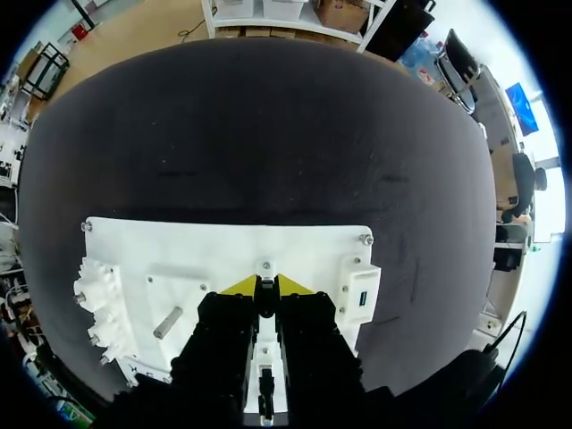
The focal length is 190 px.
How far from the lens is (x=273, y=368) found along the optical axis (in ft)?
0.457

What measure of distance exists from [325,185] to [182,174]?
0.125 m

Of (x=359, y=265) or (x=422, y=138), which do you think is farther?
(x=422, y=138)

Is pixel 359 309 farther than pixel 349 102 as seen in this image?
No

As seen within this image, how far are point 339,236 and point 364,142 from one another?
97mm

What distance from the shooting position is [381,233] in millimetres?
165

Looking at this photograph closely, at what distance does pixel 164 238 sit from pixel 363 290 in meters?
0.169

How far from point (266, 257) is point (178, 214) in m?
0.083

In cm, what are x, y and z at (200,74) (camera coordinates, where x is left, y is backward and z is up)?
(7.9, -15.1, 14.2)

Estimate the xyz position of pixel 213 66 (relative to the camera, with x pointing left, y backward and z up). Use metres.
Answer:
(0.067, -0.152, 0.153)

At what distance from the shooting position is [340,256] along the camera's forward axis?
0.151m

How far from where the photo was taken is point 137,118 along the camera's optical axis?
143 millimetres

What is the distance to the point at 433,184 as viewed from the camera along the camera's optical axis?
175 millimetres

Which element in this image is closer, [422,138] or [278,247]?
[278,247]

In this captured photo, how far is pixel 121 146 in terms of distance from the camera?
0.460ft

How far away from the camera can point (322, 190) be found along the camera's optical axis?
0.160m

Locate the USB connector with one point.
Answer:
[264, 299]

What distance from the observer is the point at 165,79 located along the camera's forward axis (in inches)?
5.76
